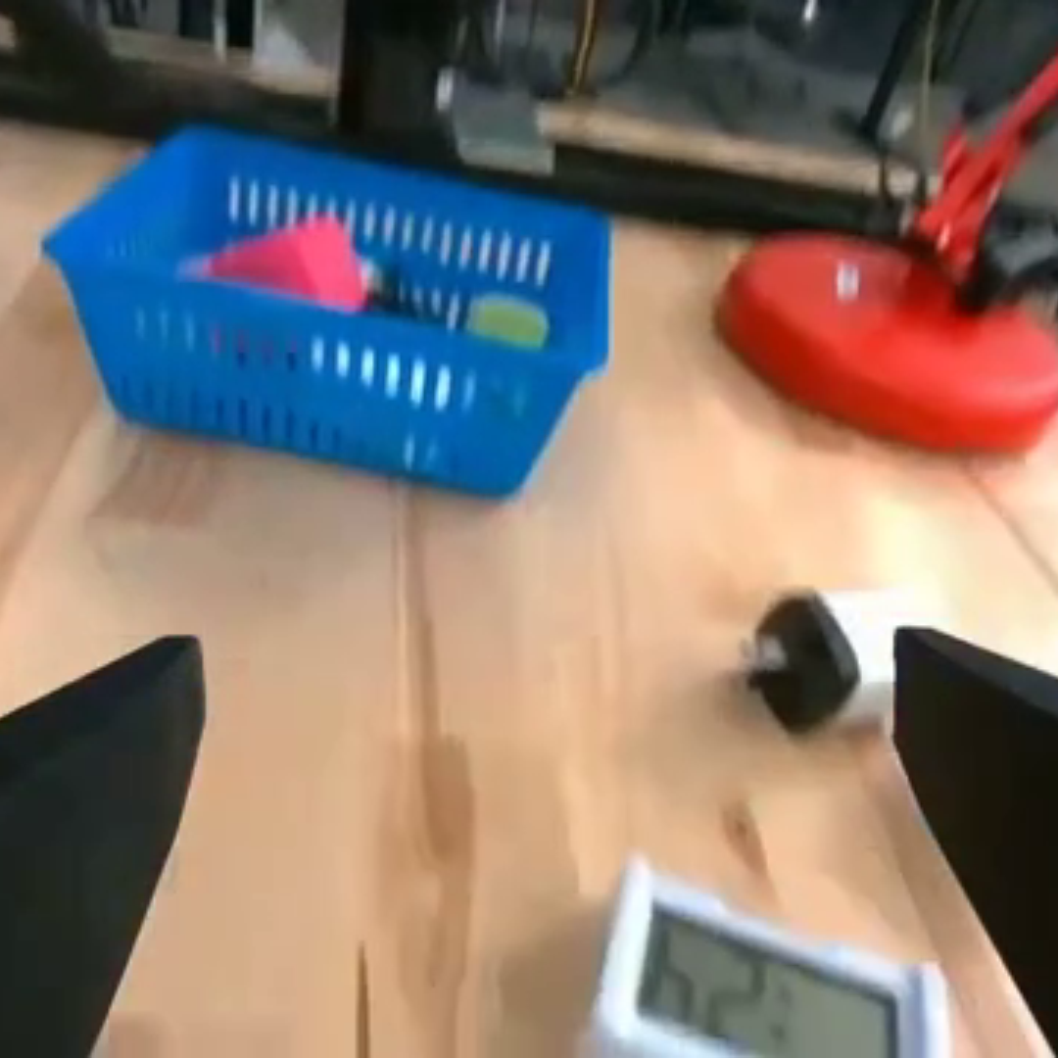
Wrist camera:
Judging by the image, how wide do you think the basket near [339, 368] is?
148 mm
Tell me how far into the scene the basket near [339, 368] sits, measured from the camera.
264 mm
